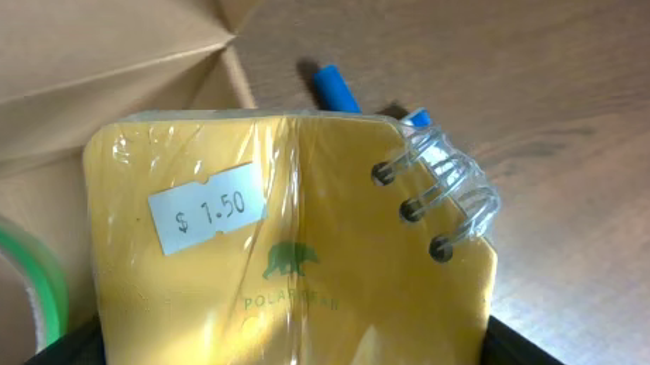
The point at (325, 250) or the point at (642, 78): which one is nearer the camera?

point at (325, 250)

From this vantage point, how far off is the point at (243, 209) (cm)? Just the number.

8.4

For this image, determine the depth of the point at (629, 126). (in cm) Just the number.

39.0

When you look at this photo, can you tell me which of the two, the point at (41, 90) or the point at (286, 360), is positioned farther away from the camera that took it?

point at (41, 90)

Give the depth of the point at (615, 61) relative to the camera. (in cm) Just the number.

39.2

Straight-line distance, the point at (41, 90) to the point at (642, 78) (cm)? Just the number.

45.6

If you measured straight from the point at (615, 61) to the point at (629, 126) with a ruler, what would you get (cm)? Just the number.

5.5

